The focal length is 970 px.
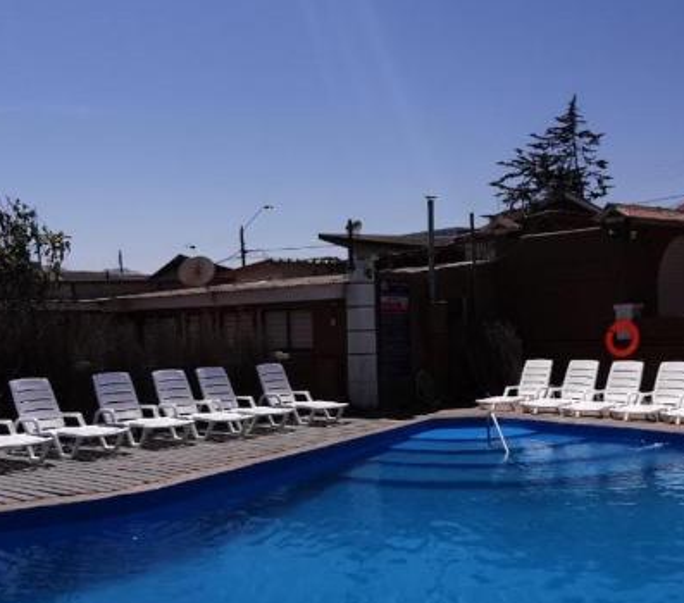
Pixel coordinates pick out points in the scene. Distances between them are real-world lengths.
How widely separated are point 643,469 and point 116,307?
10.6m

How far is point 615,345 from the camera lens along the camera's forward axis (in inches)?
682

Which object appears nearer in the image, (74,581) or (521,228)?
(74,581)

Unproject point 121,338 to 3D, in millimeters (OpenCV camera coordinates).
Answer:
(-3676, 642, 16342)

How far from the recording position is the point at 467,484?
1140cm

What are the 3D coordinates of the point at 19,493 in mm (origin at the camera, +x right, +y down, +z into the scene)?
(-3192, 1916, 9602)

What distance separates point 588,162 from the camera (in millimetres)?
48595

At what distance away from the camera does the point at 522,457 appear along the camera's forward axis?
12856mm

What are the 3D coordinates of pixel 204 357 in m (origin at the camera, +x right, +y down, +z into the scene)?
(-2.37, 0.99, 16.78)

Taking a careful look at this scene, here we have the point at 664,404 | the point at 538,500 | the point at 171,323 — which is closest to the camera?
the point at 538,500

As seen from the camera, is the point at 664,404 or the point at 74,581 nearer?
the point at 74,581

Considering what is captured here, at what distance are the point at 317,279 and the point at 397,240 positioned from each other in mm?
9205

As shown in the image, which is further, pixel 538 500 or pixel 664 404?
pixel 664 404

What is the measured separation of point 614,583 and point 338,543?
8.74 feet

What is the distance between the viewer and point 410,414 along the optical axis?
51.5 ft

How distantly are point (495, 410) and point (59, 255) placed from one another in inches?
302

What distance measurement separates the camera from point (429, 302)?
17.0m

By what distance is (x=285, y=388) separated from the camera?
1539 cm

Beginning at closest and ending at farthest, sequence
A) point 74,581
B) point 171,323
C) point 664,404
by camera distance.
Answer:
point 74,581
point 664,404
point 171,323

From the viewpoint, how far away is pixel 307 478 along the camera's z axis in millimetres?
12017

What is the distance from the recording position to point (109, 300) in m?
18.4

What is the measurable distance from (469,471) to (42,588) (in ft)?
19.8

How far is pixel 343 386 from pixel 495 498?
20.1 feet
